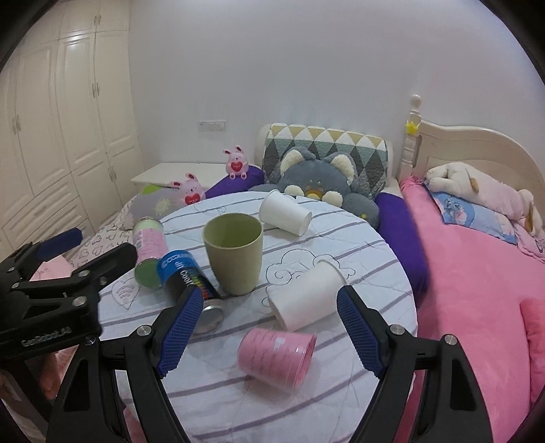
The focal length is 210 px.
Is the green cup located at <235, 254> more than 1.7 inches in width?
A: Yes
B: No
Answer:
A
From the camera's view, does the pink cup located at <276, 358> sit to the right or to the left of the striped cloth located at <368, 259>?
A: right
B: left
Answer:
B
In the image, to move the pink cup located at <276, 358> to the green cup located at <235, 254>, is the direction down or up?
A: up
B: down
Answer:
A
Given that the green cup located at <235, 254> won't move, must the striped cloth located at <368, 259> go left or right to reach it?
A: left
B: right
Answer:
A
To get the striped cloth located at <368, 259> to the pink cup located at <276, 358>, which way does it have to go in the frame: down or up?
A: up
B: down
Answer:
B
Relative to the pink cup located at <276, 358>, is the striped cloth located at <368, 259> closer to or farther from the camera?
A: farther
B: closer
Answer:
A
